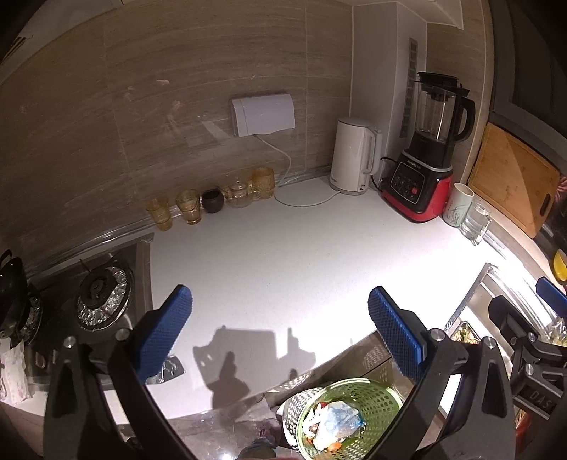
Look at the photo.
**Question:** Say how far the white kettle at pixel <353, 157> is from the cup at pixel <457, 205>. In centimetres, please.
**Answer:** Looks like 40.3 cm.

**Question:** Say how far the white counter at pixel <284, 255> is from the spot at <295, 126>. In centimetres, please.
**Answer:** Looks like 44.6 cm.

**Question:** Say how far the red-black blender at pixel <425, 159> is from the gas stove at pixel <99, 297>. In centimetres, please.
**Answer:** Looks like 98.8 cm.

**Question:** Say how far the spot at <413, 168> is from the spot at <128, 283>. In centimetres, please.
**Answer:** Looks like 88.2 cm.

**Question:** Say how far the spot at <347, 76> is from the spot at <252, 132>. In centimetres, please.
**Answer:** Looks like 44.4 cm.

